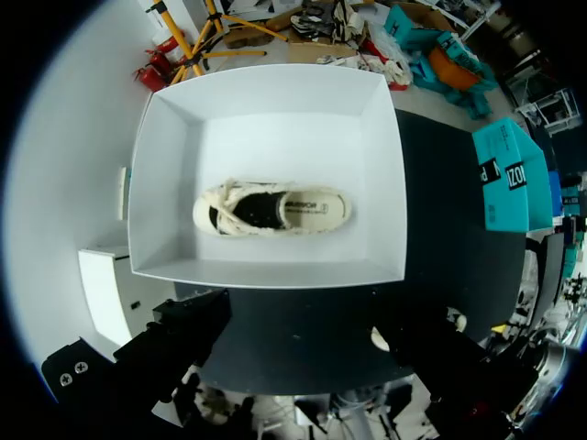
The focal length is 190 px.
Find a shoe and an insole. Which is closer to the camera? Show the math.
Shoe: at (235, 208), depth ≈ 27.8 cm
Insole: at (316, 211), depth ≈ 31.6 cm
Depths: 27.8 < 31.6
Answer: shoe
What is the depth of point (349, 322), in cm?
34.7
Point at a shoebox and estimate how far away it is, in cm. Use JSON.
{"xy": [213, 128], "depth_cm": 34.0}
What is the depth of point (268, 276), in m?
0.250
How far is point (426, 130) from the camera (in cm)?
34.9
